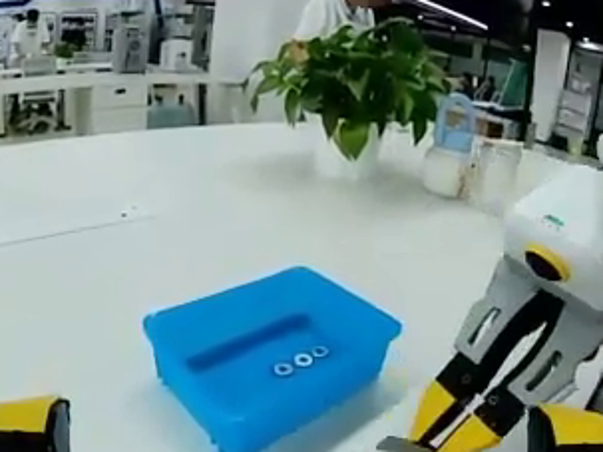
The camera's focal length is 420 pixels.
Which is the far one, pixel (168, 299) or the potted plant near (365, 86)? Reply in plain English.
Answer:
It's the potted plant near (365, 86).
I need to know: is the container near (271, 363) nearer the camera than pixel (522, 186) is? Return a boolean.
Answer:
True
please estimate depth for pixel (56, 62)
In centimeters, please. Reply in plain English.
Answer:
It's roughly 386.5 cm from the lens.
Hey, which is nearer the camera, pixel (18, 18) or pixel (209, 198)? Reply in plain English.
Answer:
Pixel (209, 198) is closer.
